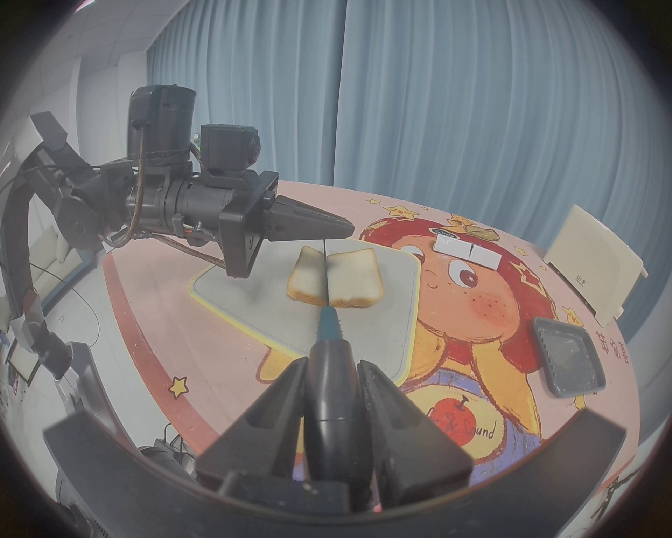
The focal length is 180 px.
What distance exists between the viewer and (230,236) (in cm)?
9.8

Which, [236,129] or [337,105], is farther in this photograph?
[337,105]

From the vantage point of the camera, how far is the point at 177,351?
4.97 inches

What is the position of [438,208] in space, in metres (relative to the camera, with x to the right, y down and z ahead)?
(0.539, -0.318, 0.857)

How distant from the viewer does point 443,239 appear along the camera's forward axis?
0.878 feet

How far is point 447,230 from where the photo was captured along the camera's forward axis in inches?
13.73

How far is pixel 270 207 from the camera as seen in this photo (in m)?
0.134

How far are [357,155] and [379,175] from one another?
16.3cm

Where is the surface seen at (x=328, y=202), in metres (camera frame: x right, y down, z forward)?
(-0.019, -0.159, 0.420)

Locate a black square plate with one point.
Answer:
(567, 356)

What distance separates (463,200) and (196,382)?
1.089 metres

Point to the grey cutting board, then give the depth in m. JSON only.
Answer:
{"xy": [244, 295], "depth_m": 0.185}

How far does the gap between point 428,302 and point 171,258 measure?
0.377m

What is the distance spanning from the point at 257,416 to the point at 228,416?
89mm

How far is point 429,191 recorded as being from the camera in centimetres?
83.6

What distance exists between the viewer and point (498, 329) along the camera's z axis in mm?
162

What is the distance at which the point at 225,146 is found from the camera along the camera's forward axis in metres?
0.095

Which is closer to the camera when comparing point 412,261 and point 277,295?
point 277,295

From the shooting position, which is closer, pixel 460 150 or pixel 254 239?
pixel 254 239
